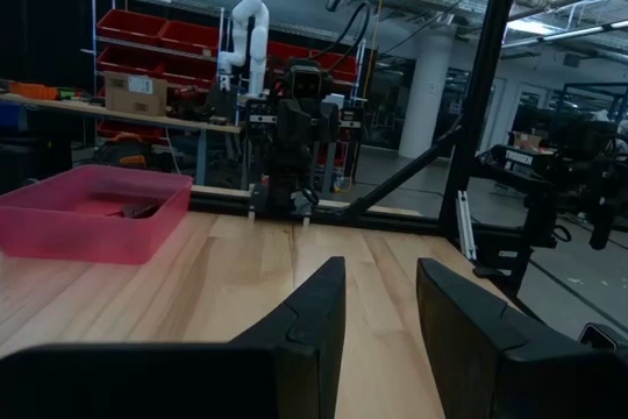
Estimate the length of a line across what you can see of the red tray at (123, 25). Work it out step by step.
Real size ≈ 54.5 cm
Opposite edges: (100, 20), (159, 32)
Size in pixels = √((159 − 100)² + (32 − 20)²) = 60 px
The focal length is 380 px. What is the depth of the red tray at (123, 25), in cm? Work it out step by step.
Distance = focal length × real size / size in pixels = 380 × 54.5 / 60 = 345.2 cm
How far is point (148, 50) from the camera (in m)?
3.515
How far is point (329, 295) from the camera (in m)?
0.079
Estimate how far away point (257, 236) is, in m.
0.653
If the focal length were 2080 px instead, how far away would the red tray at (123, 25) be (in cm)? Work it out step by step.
Distance = focal length × real size / size in pixels = 2080 × 54.5 / 60 = 1889.3 cm
